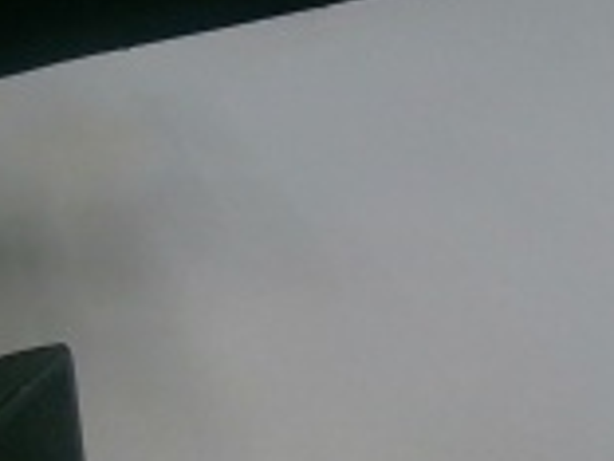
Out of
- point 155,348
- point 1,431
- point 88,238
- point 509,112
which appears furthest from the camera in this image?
point 509,112

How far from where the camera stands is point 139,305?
343mm

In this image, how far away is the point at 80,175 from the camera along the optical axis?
43.6 cm

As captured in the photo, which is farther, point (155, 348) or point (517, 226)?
point (517, 226)

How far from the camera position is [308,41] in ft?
1.762

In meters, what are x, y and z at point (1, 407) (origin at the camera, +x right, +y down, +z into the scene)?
(-0.027, 0.016, 0.077)

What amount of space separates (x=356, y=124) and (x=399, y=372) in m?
0.184

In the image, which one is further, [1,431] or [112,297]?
[112,297]

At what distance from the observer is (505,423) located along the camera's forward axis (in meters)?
0.268

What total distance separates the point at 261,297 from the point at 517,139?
15.8cm

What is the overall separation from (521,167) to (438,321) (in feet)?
0.372

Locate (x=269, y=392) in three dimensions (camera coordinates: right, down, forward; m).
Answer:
(-0.012, 0.056, 0.294)

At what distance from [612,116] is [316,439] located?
0.244 m

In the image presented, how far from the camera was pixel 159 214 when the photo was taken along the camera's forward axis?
0.396 m

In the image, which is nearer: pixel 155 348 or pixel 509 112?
pixel 155 348

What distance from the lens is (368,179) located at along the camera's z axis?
400mm

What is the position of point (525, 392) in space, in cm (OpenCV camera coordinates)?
(7.3, 5.4, 27.8)

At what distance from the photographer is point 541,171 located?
389 mm

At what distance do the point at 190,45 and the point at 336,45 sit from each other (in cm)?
9.3

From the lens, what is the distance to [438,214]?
369 millimetres

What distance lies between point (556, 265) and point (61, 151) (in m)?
0.263

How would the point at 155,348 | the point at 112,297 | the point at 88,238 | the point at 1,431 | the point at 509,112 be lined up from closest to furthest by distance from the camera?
the point at 1,431 → the point at 155,348 → the point at 112,297 → the point at 88,238 → the point at 509,112

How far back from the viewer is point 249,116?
465 mm
